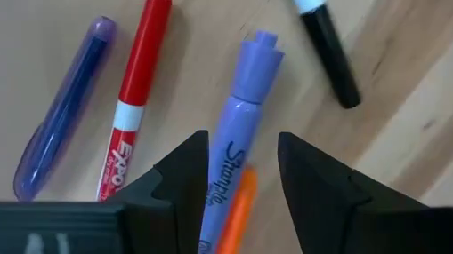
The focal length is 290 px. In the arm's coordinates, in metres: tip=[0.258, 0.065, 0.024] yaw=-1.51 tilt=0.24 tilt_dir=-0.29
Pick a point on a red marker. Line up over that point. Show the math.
Red marker: pixel (140, 67)
Where the gripper would land: (244, 138)
Offset right in the image ≈ -0.042 m
Offset up in the image ≈ 0.031 m
Image right, in the arm's axes = (cos(yaw), sin(yaw)) = (cos(-1.51), sin(-1.51)) = (0.061, -0.998)
Image up, in the arm's axes = (-sin(yaw), cos(yaw)) = (0.998, 0.061)
Move = offset right × image right + offset up × image up = -0.042 × (0.061, -0.998) + 0.031 × (0.998, 0.061) = (0.028, 0.044) m
Target = tip + move = (0.258, 0.065) + (0.028, 0.044) = (0.286, 0.109) m
Length of the move = √(0.028² + 0.044²) = 0.052 m
Lined up before moving (within 0.02 m)? 0.052 ≥ 0.02, so no
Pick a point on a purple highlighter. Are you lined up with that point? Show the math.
Purple highlighter: pixel (246, 94)
Where the gripper would land: (244, 138)
Offset right in the image ≈ 0.001 m
Offset up in the image ≈ 0.019 m
Image right, in the arm's axes = (cos(yaw), sin(yaw)) = (cos(-1.51), sin(-1.51)) = (0.061, -0.998)
Image up, in the arm's axes = (-sin(yaw), cos(yaw)) = (0.998, 0.061)
Move = offset right × image right + offset up × image up = 0.001 × (0.061, -0.998) + 0.019 × (0.998, 0.061) = (0.019, 0.000) m
Target = tip + move = (0.258, 0.065) + (0.019, 0.000) = (0.277, 0.065) m
Length of the move = √(0.019² + 0.000²) = 0.019 m
Lined up (within 0.02 m)? 0.019 < 0.02, so yes
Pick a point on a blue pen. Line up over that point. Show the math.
Blue pen: pixel (65, 126)
Where the gripper would land: (244, 138)
Offset right in the image ≈ -0.076 m
Offset up in the image ≈ 0.005 m
Image right, in the arm's axes = (cos(yaw), sin(yaw)) = (cos(-1.51), sin(-1.51)) = (0.061, -0.998)
Image up, in the arm's axes = (-sin(yaw), cos(yaw)) = (0.998, 0.061)
Move = offset right × image right + offset up × image up = -0.076 × (0.061, -0.998) + 0.005 × (0.998, 0.061) = (0.000, 0.076) m
Target = tip + move = (0.258, 0.065) + (0.000, 0.076) = (0.258, 0.141) m
Length of the move = √(0.000² + 0.076²) = 0.076 m
Lined up before moving (within 0.02 m)? 0.076 ≥ 0.02, so no
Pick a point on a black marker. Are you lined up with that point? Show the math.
Black marker: pixel (319, 23)
Where the gripper would land: (244, 138)
Offset right in the image ≈ 0.031 m
Offset up in the image ≈ 0.048 m
Image right, in the arm's axes = (cos(yaw), sin(yaw)) = (cos(-1.51), sin(-1.51)) = (0.061, -0.998)
Image up, in the arm's axes = (-sin(yaw), cos(yaw)) = (0.998, 0.061)
Move = offset right × image right + offset up × image up = 0.031 × (0.061, -0.998) + 0.048 × (0.998, 0.061) = (0.050, -0.028) m
Target = tip + move = (0.258, 0.065) + (0.050, -0.028) = (0.308, 0.037) m
Length of the move = √(0.050² + (-0.028)²) = 0.057 m
Lined up (within 0.02 m)? 0.057 ≥ 0.02, so no
